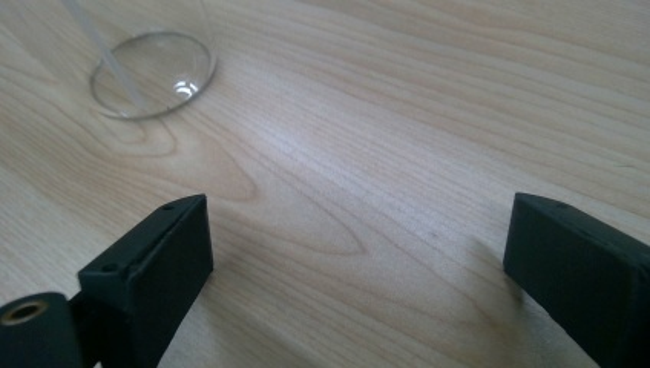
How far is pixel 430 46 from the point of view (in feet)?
0.483

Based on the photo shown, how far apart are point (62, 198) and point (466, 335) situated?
138 millimetres

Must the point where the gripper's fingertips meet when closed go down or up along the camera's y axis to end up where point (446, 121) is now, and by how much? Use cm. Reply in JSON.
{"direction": "up", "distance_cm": 3.0}

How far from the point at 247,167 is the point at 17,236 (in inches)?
3.03

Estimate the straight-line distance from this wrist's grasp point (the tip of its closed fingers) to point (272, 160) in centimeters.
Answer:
3.3

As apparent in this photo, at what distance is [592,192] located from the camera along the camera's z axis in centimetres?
11.3

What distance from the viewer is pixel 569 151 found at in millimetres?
121

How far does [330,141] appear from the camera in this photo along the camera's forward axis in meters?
0.124

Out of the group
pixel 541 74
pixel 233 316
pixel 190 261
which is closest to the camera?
pixel 190 261

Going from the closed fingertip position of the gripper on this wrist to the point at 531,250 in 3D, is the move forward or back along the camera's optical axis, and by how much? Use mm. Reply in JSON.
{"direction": "back", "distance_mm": 35}

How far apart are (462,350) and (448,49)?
4.71 inches

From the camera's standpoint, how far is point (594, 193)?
0.112m

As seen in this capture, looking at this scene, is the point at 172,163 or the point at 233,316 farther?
the point at 172,163

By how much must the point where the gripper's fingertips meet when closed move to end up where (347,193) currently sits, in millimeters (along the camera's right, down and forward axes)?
(-1, -3, 1)

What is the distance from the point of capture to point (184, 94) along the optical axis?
13.2 cm

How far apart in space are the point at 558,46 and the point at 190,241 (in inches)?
6.63

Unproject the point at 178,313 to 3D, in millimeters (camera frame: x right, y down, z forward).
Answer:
(-31, 28, 71)

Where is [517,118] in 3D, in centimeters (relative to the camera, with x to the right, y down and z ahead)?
(7.4, -2.5, 12.8)

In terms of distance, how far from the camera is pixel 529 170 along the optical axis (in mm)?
117

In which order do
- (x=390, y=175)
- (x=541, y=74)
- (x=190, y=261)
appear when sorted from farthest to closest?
(x=541, y=74)
(x=390, y=175)
(x=190, y=261)

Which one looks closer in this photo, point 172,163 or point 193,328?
point 193,328

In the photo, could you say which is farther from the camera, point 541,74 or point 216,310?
point 541,74

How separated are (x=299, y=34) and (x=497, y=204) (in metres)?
0.111

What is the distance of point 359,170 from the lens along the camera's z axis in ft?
0.386

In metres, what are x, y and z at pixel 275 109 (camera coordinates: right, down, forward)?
(-0.019, -0.029, 0.132)

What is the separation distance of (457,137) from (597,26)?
0.319 ft

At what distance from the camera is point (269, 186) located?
0.115 meters
